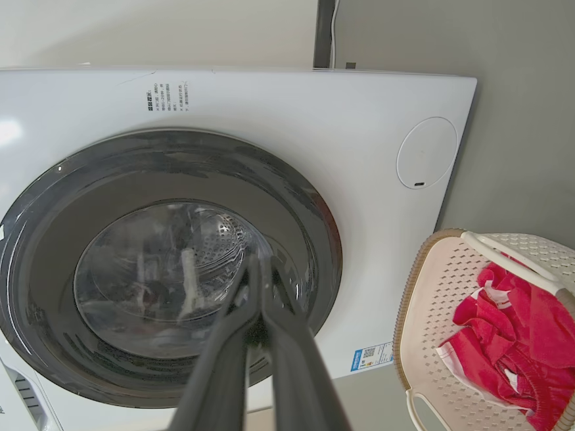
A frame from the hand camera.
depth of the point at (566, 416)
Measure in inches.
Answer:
About 10.8 inches.
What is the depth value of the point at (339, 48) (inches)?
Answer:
About 34.3 inches.
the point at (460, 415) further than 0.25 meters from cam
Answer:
Yes.
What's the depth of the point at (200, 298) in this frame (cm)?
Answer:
About 51.5 centimeters.
